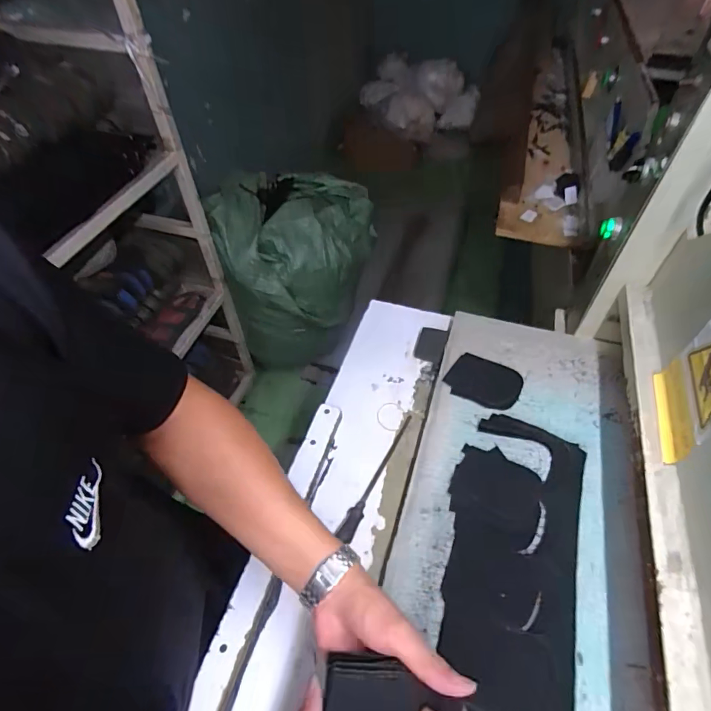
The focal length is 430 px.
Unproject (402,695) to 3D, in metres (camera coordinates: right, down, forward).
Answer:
(0.036, 0.257, 0.323)

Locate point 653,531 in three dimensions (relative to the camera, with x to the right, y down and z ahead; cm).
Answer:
(29.5, 17.4, 41.6)

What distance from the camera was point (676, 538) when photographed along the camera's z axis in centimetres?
40.7

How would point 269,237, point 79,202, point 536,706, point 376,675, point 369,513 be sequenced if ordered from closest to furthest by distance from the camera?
point 376,675 < point 536,706 < point 369,513 < point 79,202 < point 269,237

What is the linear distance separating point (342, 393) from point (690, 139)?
582 mm

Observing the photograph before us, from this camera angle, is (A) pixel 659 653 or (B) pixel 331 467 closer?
(A) pixel 659 653

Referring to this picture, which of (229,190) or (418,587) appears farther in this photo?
(229,190)

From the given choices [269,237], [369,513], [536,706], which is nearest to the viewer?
[536,706]

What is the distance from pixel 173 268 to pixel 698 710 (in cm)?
153.9

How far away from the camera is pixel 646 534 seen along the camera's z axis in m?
0.425

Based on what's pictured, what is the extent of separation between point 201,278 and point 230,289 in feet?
0.342

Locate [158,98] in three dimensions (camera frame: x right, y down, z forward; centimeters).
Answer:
(-46.0, -60.2, 103.1)

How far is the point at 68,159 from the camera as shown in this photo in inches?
36.49

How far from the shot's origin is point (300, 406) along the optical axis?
2.049 metres

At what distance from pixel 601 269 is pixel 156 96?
1.035 m

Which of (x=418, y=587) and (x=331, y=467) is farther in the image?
(x=331, y=467)

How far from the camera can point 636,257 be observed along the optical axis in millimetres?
681

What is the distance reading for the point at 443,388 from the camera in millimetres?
675

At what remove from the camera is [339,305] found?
1.499 m

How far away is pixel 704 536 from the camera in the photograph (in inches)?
16.52

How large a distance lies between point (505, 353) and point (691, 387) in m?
0.285

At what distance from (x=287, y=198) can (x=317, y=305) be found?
1.199ft

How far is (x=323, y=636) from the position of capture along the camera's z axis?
37.6 centimetres
